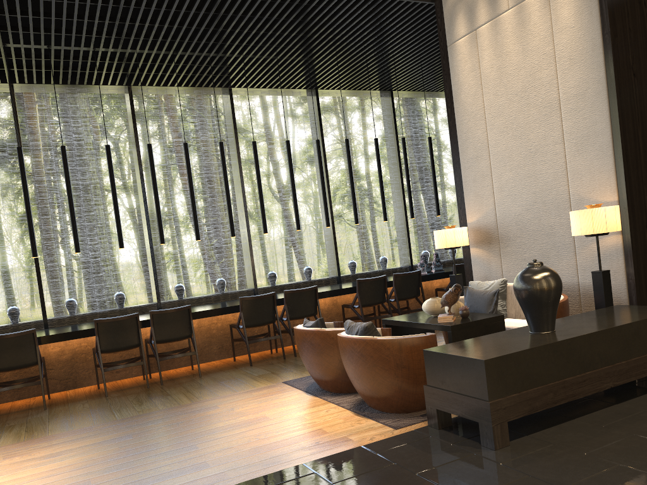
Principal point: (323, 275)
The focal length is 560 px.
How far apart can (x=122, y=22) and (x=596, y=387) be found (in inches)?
230

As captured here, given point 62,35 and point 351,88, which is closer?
point 62,35

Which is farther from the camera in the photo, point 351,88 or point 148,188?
point 148,188

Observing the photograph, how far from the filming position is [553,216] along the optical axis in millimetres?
5368

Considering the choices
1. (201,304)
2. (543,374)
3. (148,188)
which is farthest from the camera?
(148,188)

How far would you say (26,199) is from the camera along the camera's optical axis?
637 cm

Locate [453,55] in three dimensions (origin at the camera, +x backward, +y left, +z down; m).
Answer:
(-6.32, -1.47, -2.49)

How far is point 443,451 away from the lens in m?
3.24

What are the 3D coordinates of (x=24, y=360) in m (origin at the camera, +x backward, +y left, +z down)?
(-5.67, 3.03, 0.87)

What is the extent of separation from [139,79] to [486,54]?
479 centimetres

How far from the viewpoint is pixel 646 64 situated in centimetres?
480

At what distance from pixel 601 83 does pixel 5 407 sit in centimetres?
664

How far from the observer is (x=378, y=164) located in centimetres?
846

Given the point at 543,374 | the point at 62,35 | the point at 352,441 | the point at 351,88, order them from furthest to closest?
the point at 351,88
the point at 62,35
the point at 352,441
the point at 543,374

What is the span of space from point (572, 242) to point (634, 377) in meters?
1.85

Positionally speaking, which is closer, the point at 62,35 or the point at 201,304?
the point at 62,35

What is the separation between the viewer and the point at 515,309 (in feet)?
18.1

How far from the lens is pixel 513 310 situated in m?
5.55

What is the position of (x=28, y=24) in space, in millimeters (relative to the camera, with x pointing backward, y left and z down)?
(-6274, 3313, -2813)

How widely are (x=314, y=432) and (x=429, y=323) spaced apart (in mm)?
1476

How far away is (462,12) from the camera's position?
6103 mm

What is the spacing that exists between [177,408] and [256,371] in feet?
4.41

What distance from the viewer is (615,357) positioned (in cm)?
364
